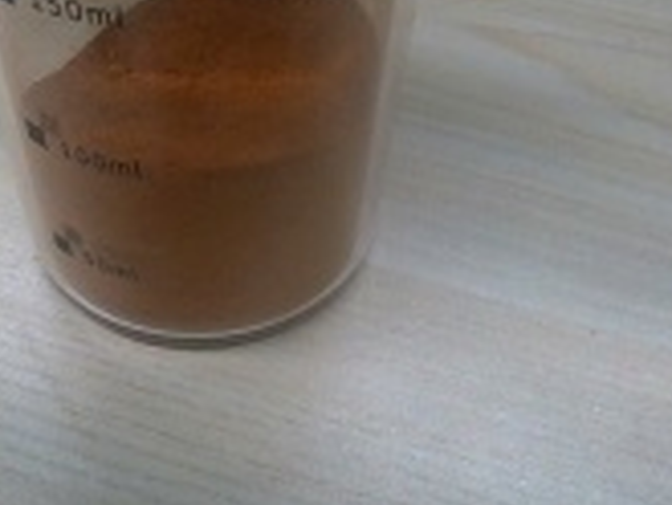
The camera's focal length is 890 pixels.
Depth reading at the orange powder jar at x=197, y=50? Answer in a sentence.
Relative to the camera, the orange powder jar at x=197, y=50 sits at a depth of 11.7 cm.
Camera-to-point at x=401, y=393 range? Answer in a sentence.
Seen from the camera, the point at x=401, y=393 lies at a depth of 16.5 cm.
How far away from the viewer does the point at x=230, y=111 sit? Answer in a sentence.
The estimated depth of the point at x=230, y=111 from the camera is 12.6 cm.
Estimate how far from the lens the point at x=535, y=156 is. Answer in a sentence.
The point at x=535, y=156 lies at roughly 20.8 cm from the camera.
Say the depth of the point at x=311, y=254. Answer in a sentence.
The point at x=311, y=254 lies at roughly 15.8 cm from the camera.
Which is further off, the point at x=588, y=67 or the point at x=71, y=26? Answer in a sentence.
Of the point at x=588, y=67 and the point at x=71, y=26, the more distant from the viewpoint is the point at x=588, y=67.
